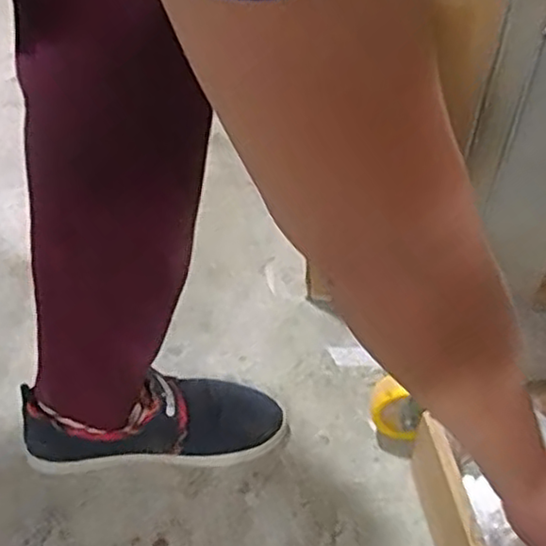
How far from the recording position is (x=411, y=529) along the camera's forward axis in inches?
22.41

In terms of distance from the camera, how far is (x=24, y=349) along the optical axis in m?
0.76

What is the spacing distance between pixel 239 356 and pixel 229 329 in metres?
0.04

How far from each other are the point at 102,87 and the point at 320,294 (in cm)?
41.3

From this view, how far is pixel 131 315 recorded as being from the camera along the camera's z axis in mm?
525

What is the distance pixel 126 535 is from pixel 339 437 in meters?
0.22

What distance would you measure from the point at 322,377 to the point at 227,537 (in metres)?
0.21

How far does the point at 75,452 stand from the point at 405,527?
0.31 meters

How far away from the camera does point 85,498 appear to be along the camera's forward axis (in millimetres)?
603

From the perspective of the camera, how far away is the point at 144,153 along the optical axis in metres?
0.47

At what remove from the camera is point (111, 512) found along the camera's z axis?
1.935 ft

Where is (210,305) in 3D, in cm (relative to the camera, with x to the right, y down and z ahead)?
(-7.5, 4.3, 81.1)

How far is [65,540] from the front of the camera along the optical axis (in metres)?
0.57

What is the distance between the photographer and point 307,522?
22.81 inches

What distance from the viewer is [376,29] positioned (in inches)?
9.46

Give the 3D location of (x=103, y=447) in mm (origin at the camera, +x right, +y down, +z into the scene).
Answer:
(-158, 164, 607)

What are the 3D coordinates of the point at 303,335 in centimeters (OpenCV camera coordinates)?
(3.5, 7.5, 76.5)

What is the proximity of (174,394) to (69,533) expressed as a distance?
15.6 cm
